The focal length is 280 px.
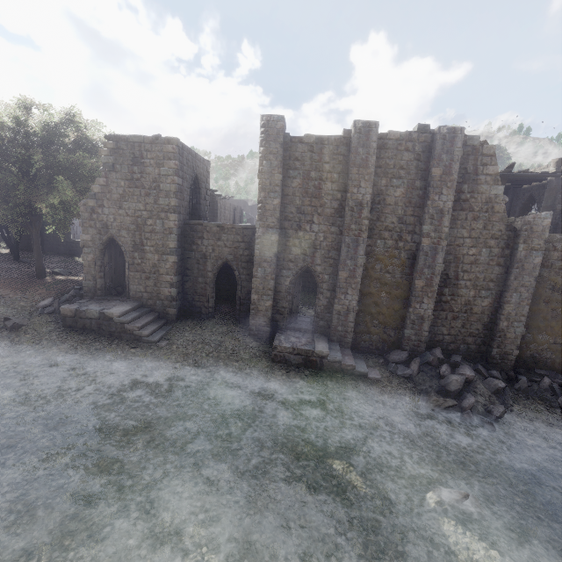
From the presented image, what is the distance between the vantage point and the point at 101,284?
58.5 ft

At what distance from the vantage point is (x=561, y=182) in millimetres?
18484

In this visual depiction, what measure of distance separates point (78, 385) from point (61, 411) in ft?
4.74

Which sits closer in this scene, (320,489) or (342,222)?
(320,489)

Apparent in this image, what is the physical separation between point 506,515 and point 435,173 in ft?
47.4

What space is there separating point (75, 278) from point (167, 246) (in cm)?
1053

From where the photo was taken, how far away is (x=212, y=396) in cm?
1286

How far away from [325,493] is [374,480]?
1.96m

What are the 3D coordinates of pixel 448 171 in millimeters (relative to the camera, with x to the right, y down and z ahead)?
(8739, -5711, 14680)

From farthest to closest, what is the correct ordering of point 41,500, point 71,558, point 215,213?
point 215,213 → point 41,500 → point 71,558

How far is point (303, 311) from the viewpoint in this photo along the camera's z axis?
2117cm

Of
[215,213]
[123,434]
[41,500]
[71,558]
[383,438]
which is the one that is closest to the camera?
[71,558]

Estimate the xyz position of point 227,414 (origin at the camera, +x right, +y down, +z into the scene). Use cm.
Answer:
(-226, 570, 1196)

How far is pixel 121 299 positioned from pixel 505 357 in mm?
23199

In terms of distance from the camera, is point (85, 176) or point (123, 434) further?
point (85, 176)

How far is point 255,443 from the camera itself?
10688 mm

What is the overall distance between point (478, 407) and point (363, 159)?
542 inches

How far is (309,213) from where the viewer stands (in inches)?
637

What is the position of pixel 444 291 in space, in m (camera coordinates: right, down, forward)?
(9.44, 0.63, 16.20)

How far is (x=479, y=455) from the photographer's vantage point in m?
11.6

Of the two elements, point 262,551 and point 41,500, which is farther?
point 41,500

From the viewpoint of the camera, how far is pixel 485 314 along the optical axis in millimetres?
16219

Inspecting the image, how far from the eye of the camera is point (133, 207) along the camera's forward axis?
657 inches
